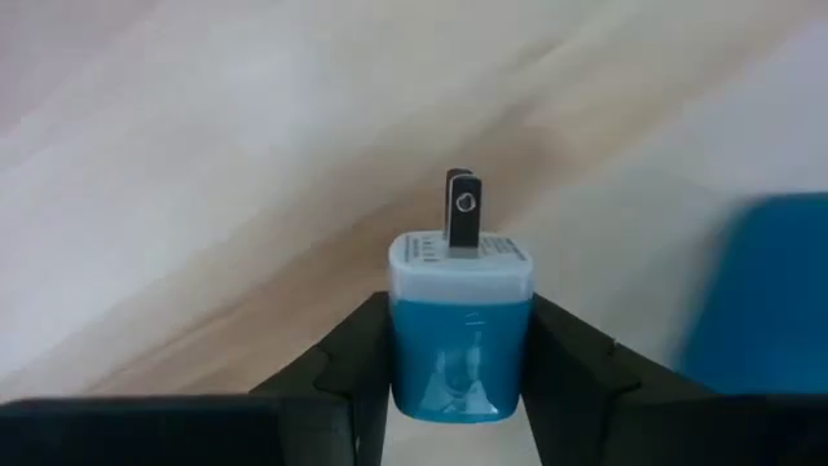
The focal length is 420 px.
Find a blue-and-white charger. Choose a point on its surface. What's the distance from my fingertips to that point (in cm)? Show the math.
Where the fingertips would meet: at (455, 310), depth ≈ 11.0 cm
Blue-and-white charger: at (459, 325), depth ≈ 8.1 cm
Ahead = object depth - fingertip depth = 8.1 - 11.0 = -2.9 cm
Right of the fingertips ≈ -0.2 cm
Down from the fingertips ≈ -0.2 cm
Total distance = sqrt(ahead^2 + right^2 + down^2) = sqrt((-2.9)^2 + (-0.2)^2 + (-0.2)^2) = 2.9 cm
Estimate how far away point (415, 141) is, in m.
0.121
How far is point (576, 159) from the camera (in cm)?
13.1
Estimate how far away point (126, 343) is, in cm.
11.7
